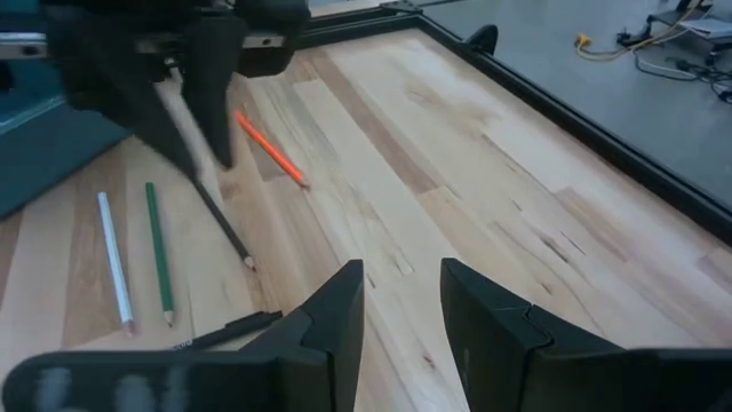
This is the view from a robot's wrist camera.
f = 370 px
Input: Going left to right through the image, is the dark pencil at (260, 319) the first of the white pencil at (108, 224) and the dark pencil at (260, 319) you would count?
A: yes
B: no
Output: B
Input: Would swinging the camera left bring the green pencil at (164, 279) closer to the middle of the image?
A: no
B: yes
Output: B
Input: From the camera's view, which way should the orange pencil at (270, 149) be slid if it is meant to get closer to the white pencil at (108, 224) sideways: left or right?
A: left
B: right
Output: A
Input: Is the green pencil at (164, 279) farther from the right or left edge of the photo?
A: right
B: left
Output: A
